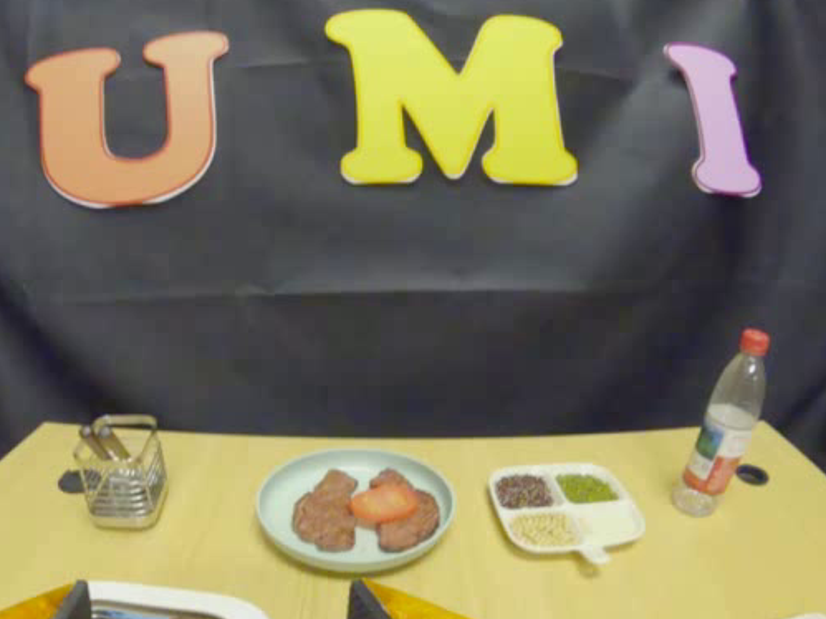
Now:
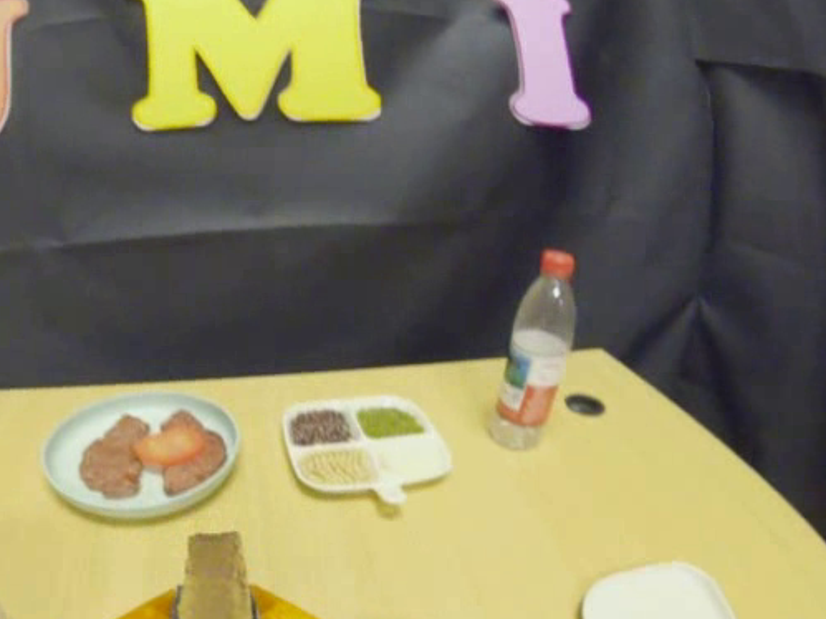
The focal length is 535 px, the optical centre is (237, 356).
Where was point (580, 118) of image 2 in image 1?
[752, 186]
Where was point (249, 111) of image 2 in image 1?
[453, 170]
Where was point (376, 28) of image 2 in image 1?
[569, 90]
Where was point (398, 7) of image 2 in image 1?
[587, 68]
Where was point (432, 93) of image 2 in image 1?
[622, 158]
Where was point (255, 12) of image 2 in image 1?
[457, 68]
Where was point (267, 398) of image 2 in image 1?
[470, 459]
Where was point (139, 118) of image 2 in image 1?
[348, 170]
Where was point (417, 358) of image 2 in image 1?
[608, 426]
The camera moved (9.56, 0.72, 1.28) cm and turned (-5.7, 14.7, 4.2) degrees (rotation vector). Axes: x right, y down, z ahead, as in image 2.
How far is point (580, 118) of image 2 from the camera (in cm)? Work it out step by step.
Match in image 1: (752, 186)
Lens distortion: too large to triangulate
Depth ≈ 66.9 cm
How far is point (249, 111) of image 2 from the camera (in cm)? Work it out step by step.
Match in image 1: (453, 170)
Lens distortion: too large to triangulate
Depth ≈ 67.6 cm
